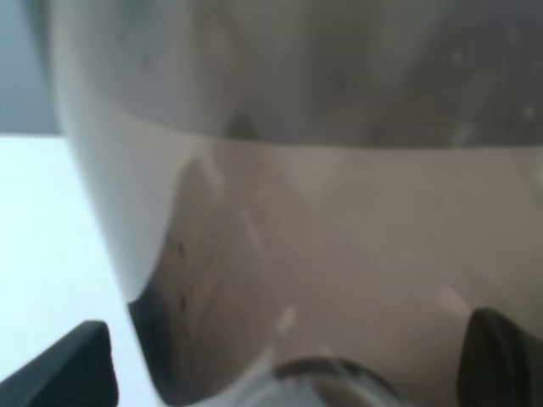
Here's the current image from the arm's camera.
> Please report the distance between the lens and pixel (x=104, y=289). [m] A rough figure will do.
0.26
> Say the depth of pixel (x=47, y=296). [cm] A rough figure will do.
25
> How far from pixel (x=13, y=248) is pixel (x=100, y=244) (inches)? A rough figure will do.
2
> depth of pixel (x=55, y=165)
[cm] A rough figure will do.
34
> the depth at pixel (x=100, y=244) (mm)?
284
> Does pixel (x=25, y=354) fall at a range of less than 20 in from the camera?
Yes.
